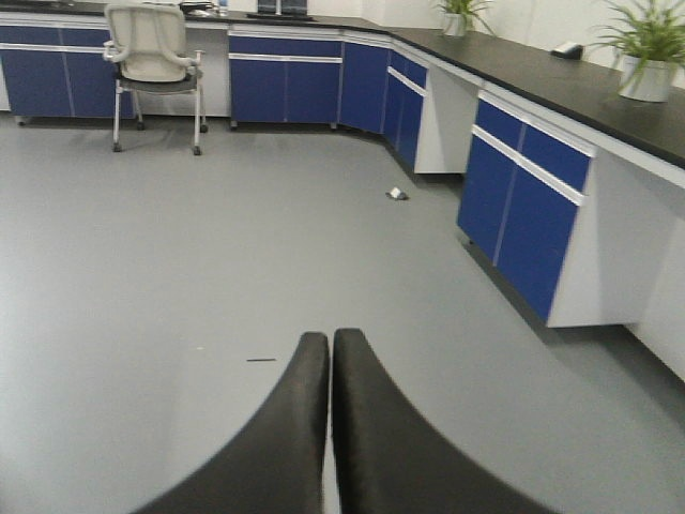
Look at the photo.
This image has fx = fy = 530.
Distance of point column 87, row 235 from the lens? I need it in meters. 2.244 meters
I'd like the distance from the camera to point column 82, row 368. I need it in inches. 58.6 inches
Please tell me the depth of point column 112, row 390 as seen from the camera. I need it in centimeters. 142.5 centimeters
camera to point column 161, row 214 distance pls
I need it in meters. 2.477 meters
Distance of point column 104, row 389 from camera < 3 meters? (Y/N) Y
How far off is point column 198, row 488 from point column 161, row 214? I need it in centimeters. 253.6 centimeters
